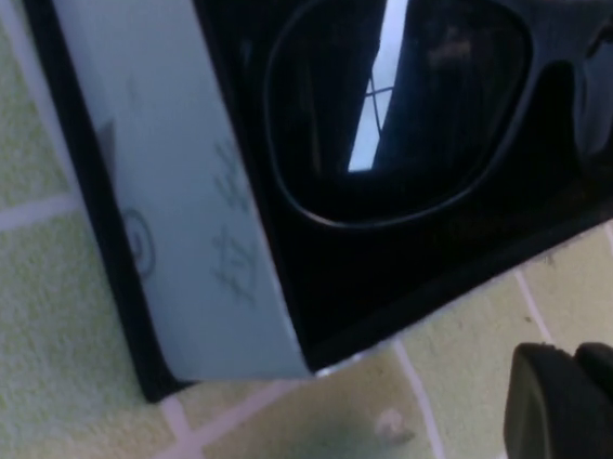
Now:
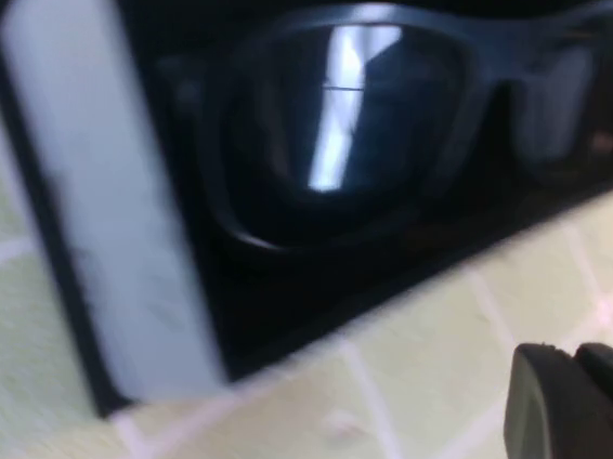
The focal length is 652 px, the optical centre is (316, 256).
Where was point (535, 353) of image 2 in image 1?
on the gripper
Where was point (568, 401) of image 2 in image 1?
on the gripper
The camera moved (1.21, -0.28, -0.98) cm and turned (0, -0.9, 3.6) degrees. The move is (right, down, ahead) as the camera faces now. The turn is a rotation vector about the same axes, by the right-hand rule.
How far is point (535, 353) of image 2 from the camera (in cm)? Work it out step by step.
Same point in image 1: it moves with the camera, so can't triangulate
Depth by eye ≈ 11.0 cm
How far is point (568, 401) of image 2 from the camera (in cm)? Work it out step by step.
Same point in image 1: it moves with the camera, so can't triangulate
Depth by eye ≈ 9.0 cm
